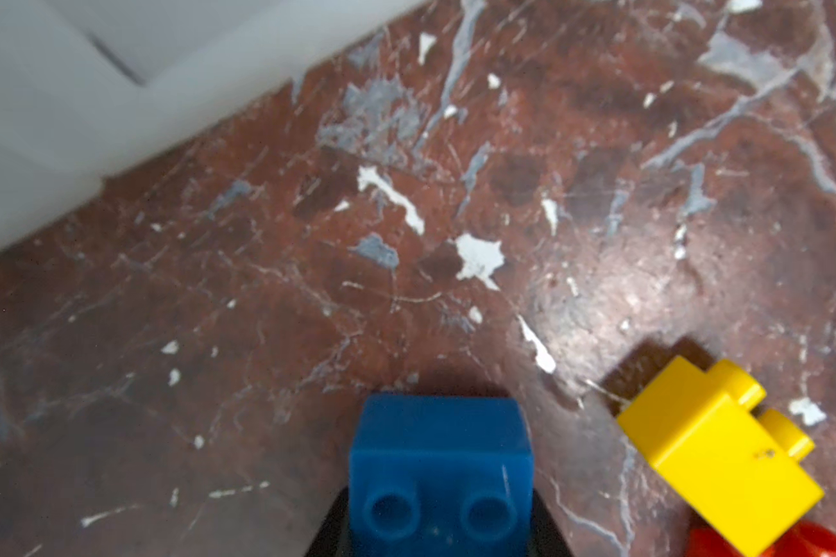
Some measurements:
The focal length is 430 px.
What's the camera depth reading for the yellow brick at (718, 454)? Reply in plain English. From the viewpoint of this photo, the yellow brick at (718, 454) is 81 mm away.
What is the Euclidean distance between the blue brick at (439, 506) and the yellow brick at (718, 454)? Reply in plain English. The direct distance between the blue brick at (439, 506) and the yellow brick at (718, 454) works out to 53 mm.
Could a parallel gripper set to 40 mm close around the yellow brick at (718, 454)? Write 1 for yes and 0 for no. 1
